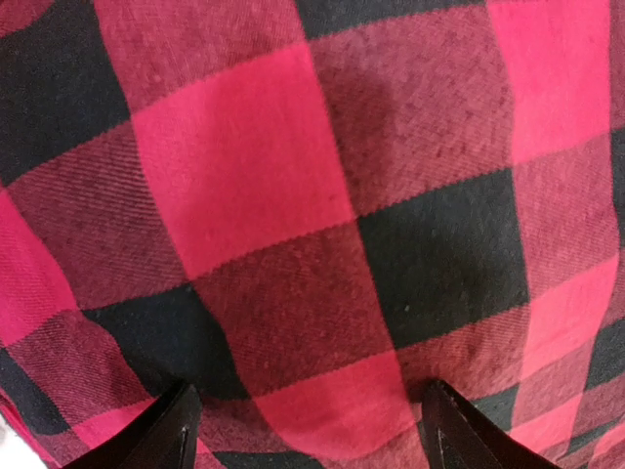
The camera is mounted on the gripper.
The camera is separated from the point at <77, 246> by 7.4 centimetres.
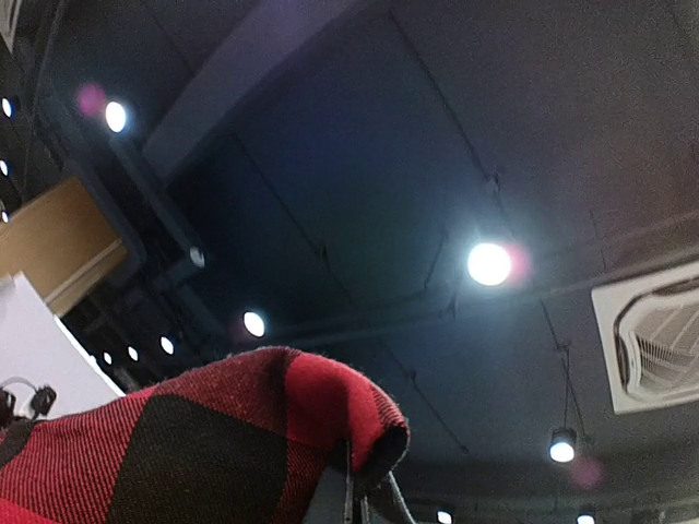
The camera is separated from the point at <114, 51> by 222.7 centimetres.
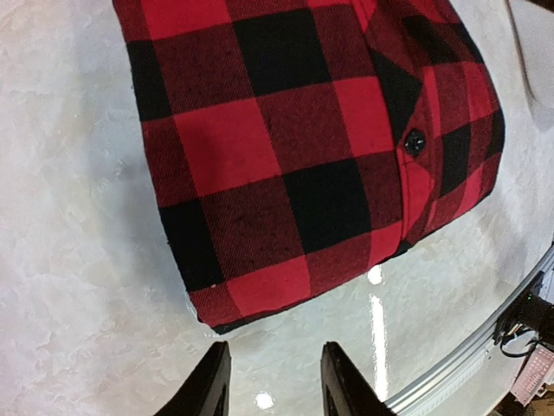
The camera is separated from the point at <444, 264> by 28.2 centimetres.
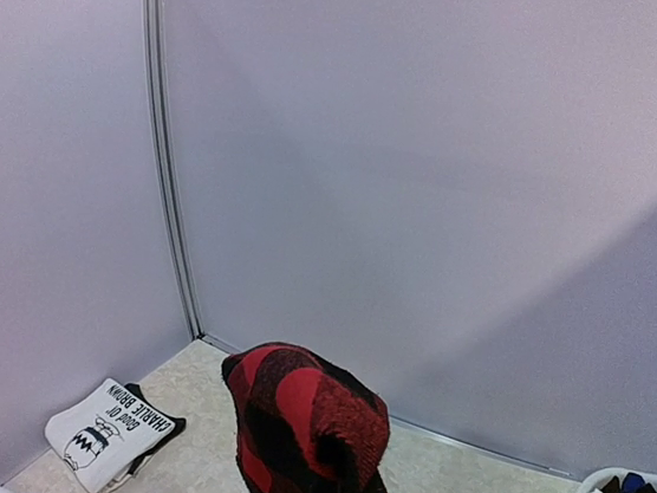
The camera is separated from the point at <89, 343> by 75.4 centimetres.
